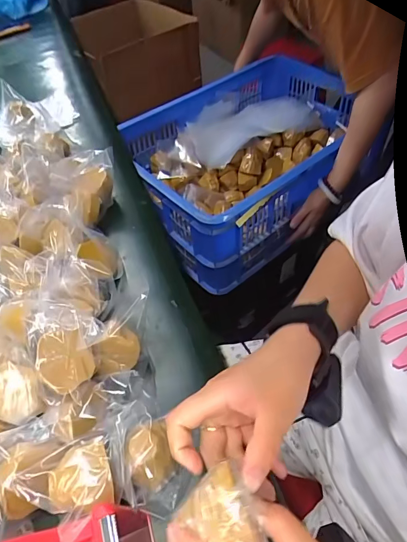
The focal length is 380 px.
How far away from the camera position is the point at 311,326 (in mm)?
298

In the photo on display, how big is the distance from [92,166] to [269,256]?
1.492 feet

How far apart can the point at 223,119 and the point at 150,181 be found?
1.119 feet

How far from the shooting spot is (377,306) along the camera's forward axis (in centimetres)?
30.3

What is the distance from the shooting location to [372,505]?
409mm

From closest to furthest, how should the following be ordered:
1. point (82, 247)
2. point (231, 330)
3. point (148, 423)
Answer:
point (148, 423)
point (82, 247)
point (231, 330)

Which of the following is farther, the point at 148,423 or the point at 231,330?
the point at 231,330

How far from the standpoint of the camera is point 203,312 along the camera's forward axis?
1.070 meters

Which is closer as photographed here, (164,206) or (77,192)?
(77,192)

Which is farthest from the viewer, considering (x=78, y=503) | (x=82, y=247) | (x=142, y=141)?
(x=142, y=141)

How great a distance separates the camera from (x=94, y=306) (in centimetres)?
42.4

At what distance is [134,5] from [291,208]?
3.637 feet

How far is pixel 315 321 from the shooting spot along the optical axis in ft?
0.979

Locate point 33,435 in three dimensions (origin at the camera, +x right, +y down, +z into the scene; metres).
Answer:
(-0.148, 0.143, 0.334)

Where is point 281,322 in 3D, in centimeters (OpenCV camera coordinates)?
(6.4, 4.2, 31.2)

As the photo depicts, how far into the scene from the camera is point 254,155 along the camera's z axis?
88.3 centimetres

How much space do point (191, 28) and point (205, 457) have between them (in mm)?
1331

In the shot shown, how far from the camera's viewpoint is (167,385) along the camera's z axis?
0.403 m

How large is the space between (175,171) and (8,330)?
2.081 feet

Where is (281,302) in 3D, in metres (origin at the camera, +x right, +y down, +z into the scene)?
(0.237, 0.096, 1.169)

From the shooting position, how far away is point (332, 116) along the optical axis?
938mm

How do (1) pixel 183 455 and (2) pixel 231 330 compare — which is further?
(2) pixel 231 330

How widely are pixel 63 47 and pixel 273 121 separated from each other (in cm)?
52.5
